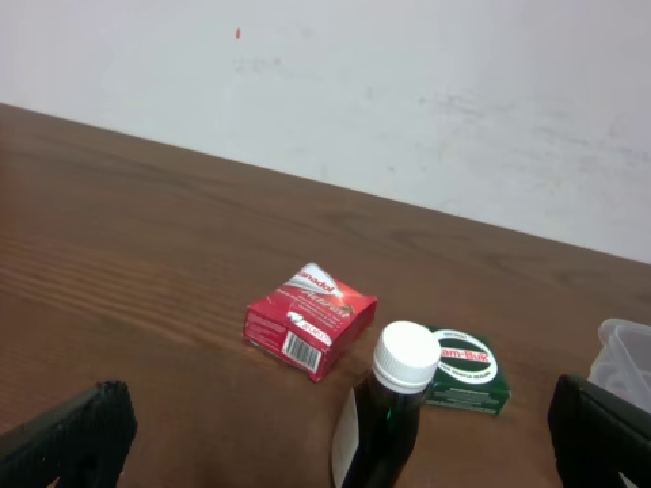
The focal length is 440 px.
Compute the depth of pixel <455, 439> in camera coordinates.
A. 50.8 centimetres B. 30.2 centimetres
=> B
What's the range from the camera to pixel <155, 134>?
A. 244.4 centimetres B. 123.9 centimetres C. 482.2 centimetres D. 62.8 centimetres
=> D
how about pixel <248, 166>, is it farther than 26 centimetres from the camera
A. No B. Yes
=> B
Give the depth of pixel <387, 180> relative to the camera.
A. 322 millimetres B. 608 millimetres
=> B
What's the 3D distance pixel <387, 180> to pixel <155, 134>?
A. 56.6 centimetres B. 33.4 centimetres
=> B
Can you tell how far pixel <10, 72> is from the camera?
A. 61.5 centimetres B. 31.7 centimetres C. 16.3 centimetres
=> A
